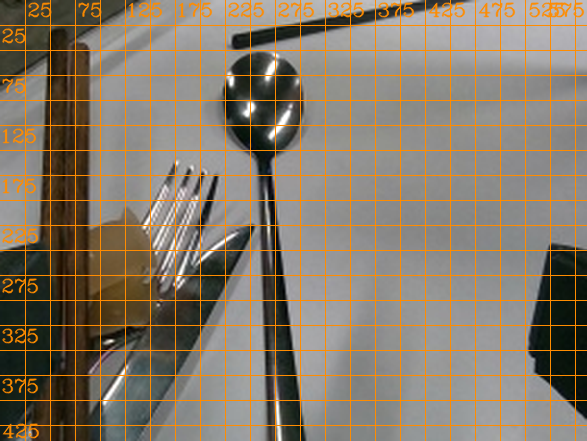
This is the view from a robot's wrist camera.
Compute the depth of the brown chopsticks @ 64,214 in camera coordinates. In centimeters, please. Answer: 13.5 centimetres
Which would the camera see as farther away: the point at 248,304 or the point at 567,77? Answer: the point at 567,77
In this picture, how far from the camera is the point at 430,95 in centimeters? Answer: 25.9 centimetres
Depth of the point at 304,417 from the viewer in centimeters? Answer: 13.7 centimetres
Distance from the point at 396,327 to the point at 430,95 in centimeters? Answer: 14.3 centimetres
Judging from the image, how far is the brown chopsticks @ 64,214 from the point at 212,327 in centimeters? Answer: 5.5 centimetres
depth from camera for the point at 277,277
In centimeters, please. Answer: 16.5 centimetres
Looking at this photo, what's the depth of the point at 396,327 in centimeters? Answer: 16.2 centimetres
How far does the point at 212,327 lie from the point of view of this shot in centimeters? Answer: 14.9 centimetres
